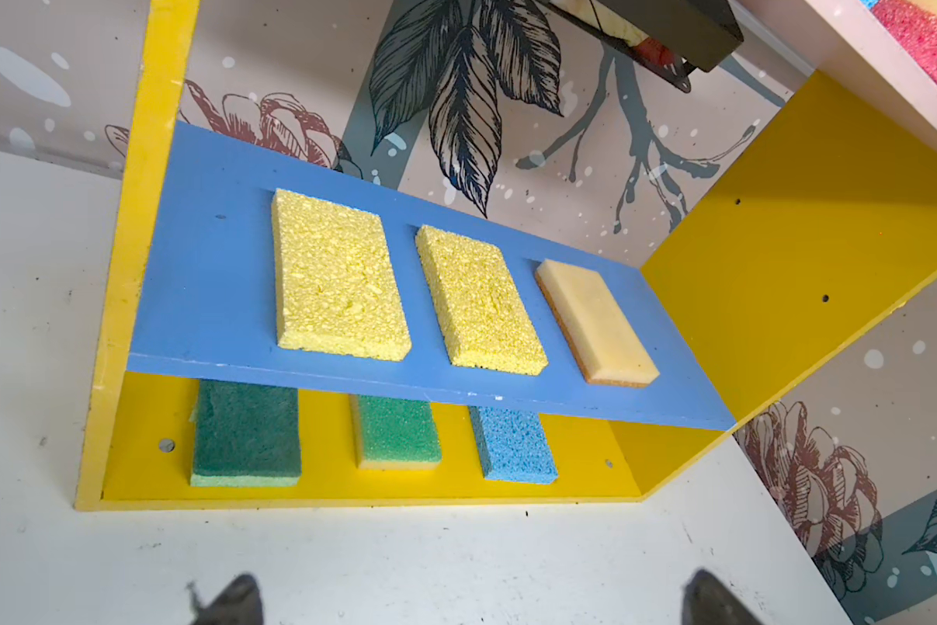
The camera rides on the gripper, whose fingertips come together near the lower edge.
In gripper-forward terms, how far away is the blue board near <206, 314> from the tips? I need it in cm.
18.2 cm
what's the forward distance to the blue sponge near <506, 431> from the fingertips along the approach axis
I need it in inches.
13.1 in
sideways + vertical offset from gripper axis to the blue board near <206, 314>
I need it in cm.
14.0 cm to the left and 4.6 cm down
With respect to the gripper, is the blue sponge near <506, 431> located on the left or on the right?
right
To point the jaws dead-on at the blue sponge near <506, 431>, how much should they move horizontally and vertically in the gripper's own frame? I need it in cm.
3.6 cm to the right and 24.8 cm down
